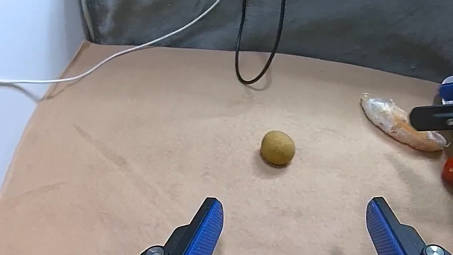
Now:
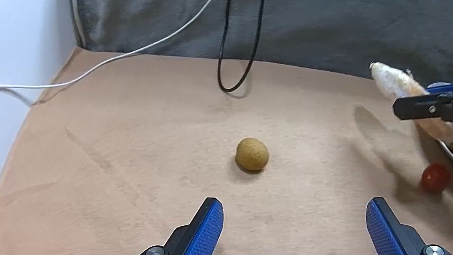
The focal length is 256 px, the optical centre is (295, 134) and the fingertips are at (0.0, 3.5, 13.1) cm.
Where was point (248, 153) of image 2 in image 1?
[274, 147]
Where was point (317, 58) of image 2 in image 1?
[337, 51]
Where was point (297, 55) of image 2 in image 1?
[317, 47]
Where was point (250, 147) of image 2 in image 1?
[276, 140]
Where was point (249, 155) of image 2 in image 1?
[276, 149]
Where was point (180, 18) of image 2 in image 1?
[195, 9]
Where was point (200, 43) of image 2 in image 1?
[216, 34]
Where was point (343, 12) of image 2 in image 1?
[362, 4]
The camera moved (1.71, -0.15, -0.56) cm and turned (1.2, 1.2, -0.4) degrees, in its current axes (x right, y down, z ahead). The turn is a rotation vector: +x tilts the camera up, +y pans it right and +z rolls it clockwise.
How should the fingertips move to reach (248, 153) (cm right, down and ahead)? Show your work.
Match in image 1: (274, 147)
Lens distortion: too large to triangulate
Depth by eye: about 19.5 cm
Right of the camera = (x - centre x) * depth / focal length = (248 - 295) * 19.5 / 256 = -3.6 cm
Down from the camera = (y - centre y) * depth / focal length = (153 - 134) * 19.5 / 256 = 1.4 cm
From the fingertips = (right, down, depth) - fingertips = (-3.6, 1.4, 19.5) - (0.0, 3.5, 13.1) = (-3.6, -2.1, 6.4) cm
Is that point where the fingertips would close? no
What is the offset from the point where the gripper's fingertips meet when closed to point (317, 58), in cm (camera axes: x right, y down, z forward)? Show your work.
Match in image 1: (337, 51)
Lens distortion: too large to triangulate
Depth by eye: about 32.0 cm
Right of the camera: about 2.8 cm
Down from the camera: about -9.7 cm
From the fingertips = (right, down, depth) - fingertips = (2.8, -9.7, 32.0) - (0.0, 3.5, 13.1) = (2.8, -13.2, 18.9) cm
Is that point where the fingertips would close? no
